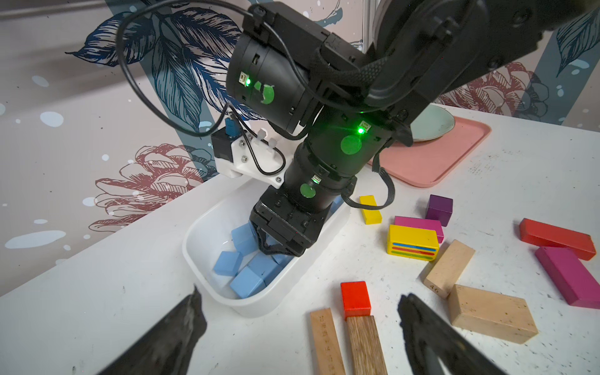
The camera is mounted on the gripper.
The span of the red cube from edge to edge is 2.9 cm.
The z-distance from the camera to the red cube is 23.3 cm.
